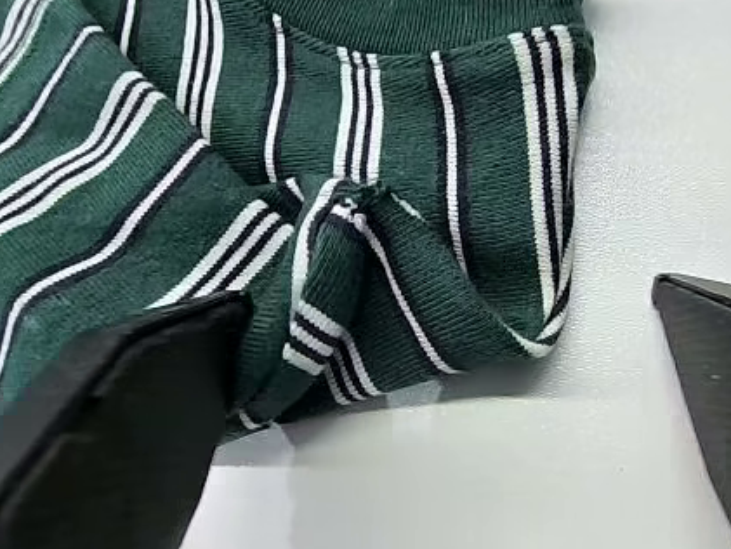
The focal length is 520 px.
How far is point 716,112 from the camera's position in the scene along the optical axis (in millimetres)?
107

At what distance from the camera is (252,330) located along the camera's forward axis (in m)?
0.094

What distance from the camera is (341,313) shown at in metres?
0.096

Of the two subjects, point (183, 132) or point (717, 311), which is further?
point (183, 132)

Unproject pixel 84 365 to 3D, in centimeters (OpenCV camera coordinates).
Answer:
(-3.3, 1.1, 6.6)

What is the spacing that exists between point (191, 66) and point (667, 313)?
0.418 feet

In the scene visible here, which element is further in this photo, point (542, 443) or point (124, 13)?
point (124, 13)

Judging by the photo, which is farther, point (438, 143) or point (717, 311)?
point (438, 143)

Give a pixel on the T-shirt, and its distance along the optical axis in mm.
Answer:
(408, 264), 95 mm

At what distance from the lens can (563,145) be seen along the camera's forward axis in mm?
100

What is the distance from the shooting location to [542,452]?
102 millimetres

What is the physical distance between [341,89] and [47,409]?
8.6 cm

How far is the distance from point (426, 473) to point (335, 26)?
10.2 centimetres

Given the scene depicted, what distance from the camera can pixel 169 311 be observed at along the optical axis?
0.261ft

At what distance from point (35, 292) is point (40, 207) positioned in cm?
2.6

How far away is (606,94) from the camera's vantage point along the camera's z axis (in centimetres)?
11.6

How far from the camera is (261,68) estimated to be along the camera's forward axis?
0.134 meters

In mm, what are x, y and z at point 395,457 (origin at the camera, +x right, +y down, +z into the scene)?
(6, 39, 111)
